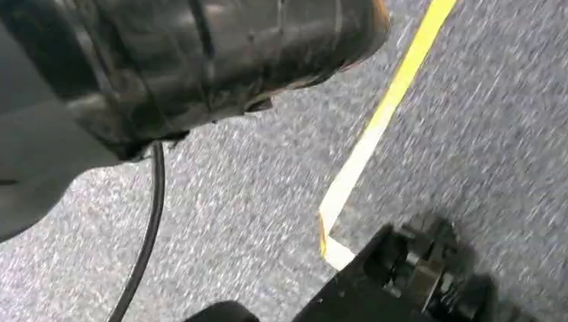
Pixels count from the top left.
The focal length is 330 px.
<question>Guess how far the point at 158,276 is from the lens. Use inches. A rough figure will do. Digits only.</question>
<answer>18</answer>
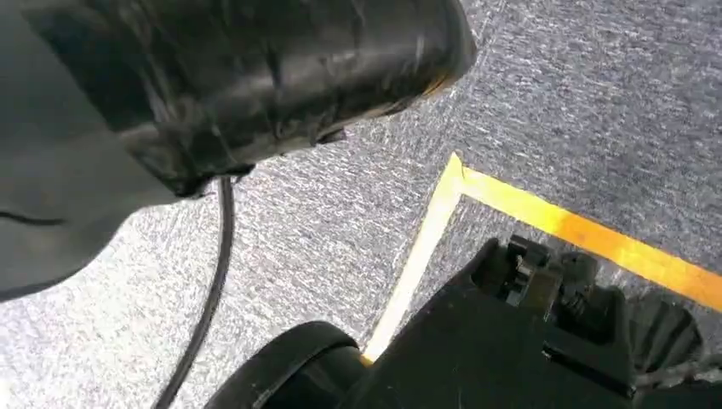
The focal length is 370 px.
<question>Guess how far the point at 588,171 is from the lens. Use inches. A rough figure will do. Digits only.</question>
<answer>13</answer>
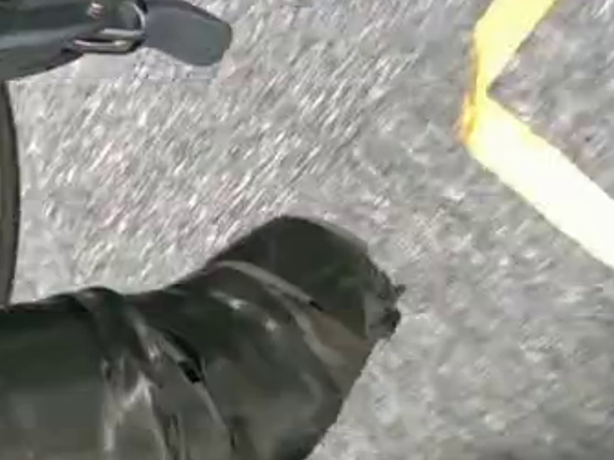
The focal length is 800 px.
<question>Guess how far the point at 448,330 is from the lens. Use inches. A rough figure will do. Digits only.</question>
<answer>15</answer>
